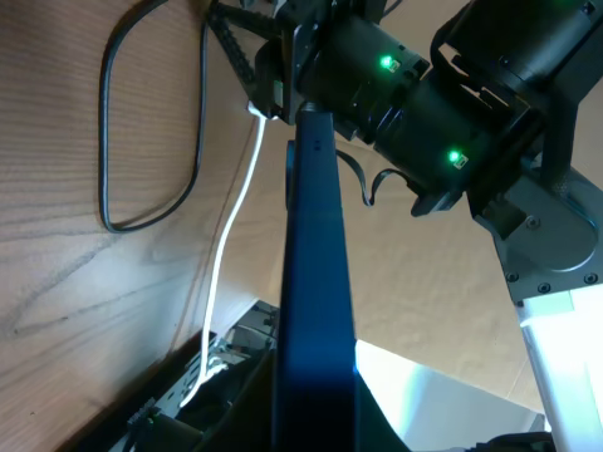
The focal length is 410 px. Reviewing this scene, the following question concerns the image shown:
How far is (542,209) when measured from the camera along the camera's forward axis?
0.191 m

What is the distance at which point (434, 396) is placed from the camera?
2226mm

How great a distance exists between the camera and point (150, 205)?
34.9 cm

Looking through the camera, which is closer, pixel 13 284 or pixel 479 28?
pixel 479 28

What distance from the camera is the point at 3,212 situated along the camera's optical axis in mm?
213

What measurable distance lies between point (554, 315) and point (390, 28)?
748 millimetres

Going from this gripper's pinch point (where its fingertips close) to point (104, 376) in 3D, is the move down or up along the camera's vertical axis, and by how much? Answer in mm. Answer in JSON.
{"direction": "down", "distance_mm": 105}

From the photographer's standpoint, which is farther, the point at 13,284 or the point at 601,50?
the point at 13,284

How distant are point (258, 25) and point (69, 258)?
0.198 meters

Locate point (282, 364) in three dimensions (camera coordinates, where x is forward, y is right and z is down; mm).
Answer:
(61, -3, 21)

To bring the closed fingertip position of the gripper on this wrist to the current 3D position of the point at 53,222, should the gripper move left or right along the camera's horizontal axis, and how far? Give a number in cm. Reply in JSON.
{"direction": "left", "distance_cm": 15.2}

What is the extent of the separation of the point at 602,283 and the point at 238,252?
510 mm

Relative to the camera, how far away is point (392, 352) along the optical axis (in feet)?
3.004

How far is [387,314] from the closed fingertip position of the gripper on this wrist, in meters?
0.849

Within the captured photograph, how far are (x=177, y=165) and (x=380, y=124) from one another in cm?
21.8

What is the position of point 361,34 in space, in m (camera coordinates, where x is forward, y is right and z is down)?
(0.211, 0.031, -0.100)

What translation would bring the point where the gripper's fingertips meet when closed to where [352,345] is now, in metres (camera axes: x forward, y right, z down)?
(-0.032, 0.006, -0.015)

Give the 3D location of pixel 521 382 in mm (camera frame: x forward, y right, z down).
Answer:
(838, 462, 328)

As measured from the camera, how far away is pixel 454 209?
0.827m

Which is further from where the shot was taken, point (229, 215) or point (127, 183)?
point (229, 215)

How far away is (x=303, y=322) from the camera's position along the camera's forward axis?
2.60 inches

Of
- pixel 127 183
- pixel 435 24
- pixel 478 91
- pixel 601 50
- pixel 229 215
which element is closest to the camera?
pixel 601 50

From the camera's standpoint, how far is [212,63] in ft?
1.195

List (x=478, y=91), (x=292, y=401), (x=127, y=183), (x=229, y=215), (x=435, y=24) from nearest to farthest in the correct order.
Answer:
1. (x=292, y=401)
2. (x=478, y=91)
3. (x=127, y=183)
4. (x=229, y=215)
5. (x=435, y=24)

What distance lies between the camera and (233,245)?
1.979ft

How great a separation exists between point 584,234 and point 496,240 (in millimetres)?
39

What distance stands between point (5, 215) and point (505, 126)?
264 mm
